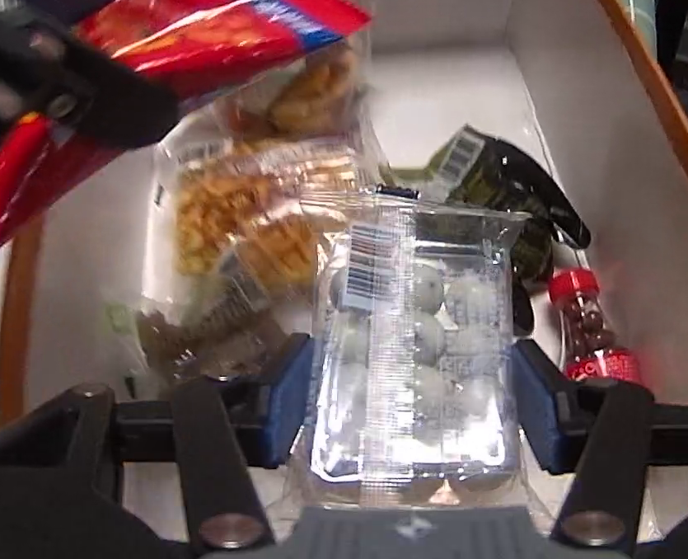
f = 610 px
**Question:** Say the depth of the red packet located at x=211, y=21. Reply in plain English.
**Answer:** 0.150 metres or so.

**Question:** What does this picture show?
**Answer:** A black gripper is at a clear pack of pale round items above a white box holding several other packaged goods.

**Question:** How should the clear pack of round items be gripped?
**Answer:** Gently, by its two sides.

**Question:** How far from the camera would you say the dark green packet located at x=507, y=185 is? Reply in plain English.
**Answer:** 0.271 metres.

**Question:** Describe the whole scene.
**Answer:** A white box with orange-brown edges holds several packets and a small clear bottle of dark round pieces. Black gripper fingers with blue pads are on either side of a clear pack of pale round items. A shiny red packet is at the upper left, partly covered by a dark gripper-like part.

